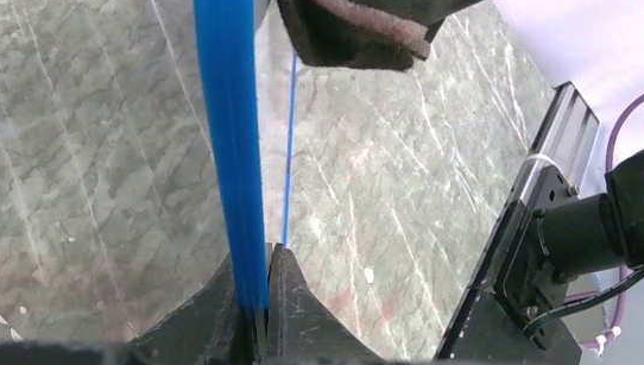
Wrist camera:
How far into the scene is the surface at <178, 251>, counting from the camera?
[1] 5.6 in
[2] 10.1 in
[2] 10.1 in
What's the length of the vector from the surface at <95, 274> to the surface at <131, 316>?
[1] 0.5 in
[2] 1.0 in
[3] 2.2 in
[2] 1.0 in
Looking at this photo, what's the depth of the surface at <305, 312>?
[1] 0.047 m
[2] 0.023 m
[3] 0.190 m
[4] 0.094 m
[4] 0.094 m
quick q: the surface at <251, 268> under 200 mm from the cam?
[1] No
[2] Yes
[2] Yes
